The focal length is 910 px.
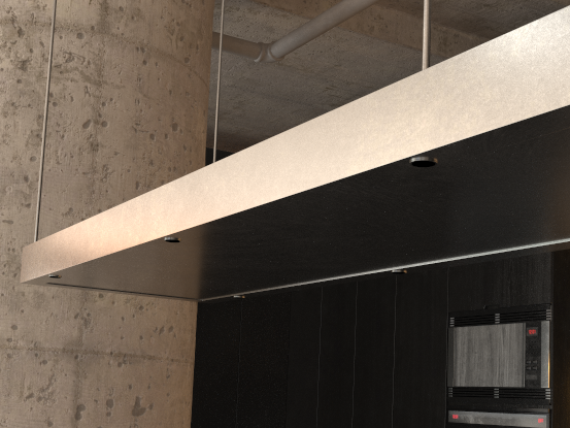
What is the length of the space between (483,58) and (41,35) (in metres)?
2.04

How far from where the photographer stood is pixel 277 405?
19.0 feet

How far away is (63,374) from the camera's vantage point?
2.53m

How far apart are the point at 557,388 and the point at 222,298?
2.21 meters

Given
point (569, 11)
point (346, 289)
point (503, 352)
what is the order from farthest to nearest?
point (346, 289) > point (503, 352) > point (569, 11)

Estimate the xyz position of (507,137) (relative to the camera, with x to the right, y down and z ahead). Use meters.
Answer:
(0.22, -0.07, 0.91)

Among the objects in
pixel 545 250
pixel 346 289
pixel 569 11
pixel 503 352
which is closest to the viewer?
pixel 569 11

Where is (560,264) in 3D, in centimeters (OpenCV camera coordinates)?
(124, 23, 417)

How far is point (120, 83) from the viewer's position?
2.77 m

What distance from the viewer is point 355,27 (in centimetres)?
433

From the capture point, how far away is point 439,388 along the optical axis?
15.2 feet

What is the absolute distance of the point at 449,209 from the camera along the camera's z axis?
1.25 metres

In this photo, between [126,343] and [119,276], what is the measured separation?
633 mm

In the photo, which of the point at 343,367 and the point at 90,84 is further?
the point at 343,367

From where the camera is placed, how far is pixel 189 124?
2991 millimetres

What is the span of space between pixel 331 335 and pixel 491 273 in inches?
53.8

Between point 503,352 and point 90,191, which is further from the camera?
point 503,352

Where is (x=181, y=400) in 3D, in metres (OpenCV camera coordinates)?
(-0.33, 0.59, 2.87)

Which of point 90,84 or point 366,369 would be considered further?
point 366,369

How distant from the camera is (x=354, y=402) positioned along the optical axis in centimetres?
522

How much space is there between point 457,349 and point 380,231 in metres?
3.30

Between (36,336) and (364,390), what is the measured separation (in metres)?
2.95

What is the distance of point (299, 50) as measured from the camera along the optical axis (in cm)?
457
